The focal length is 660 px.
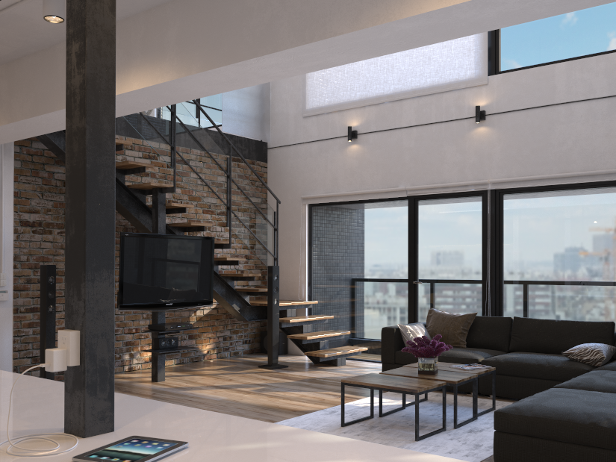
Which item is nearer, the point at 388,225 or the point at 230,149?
the point at 230,149

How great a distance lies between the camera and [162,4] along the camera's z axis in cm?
381

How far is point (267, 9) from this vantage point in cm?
330

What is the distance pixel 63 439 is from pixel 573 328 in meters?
5.44

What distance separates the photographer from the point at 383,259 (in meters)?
8.20

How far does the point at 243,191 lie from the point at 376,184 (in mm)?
1706

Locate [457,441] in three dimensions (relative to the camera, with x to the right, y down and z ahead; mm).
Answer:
(1009, 1422, 4401)

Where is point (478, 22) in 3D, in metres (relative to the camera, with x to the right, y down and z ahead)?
(0.72, -0.88, 2.85)

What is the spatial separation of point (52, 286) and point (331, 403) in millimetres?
2894

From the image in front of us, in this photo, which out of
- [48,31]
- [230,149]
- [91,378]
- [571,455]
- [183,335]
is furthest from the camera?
[183,335]

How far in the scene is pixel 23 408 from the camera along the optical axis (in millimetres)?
2184

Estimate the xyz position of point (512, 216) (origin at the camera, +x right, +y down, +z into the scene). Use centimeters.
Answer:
(223, -15, 722)

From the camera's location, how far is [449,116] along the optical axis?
7.66 m

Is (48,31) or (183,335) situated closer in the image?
(48,31)

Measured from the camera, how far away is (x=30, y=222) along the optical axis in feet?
21.7

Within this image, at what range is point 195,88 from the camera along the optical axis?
3899 millimetres

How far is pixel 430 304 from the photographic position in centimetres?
778

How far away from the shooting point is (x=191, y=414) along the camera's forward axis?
2095 mm

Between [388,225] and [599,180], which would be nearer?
[599,180]

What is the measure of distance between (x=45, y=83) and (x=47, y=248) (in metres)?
2.62

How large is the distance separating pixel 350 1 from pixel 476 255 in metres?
4.96

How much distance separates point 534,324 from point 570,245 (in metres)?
0.98

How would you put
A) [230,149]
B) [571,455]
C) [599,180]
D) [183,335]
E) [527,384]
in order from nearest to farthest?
[571,455]
[527,384]
[599,180]
[230,149]
[183,335]
